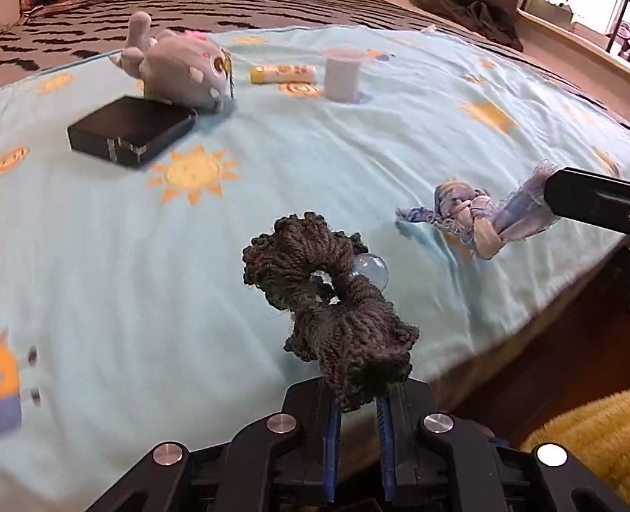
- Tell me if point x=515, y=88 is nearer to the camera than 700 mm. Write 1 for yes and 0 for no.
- 1
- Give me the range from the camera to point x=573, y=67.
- 890 mm
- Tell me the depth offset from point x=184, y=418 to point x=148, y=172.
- 90 mm
